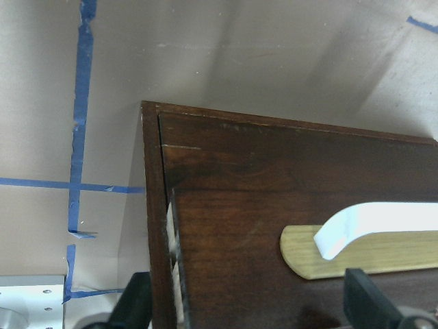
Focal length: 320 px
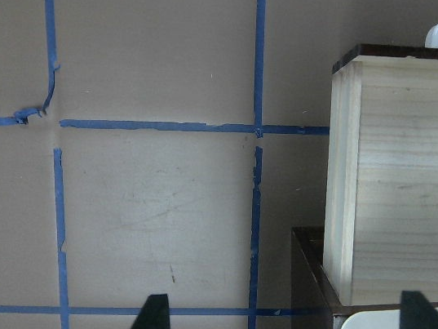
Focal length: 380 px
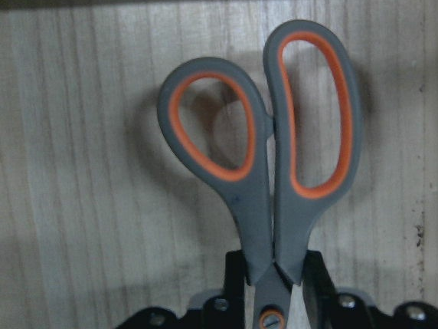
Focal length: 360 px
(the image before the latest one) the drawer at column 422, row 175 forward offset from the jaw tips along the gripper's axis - 20 centimeters
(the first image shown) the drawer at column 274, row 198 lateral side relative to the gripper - Right
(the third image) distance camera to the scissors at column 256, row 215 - 14 centimeters
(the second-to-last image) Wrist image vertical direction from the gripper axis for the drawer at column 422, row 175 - Up
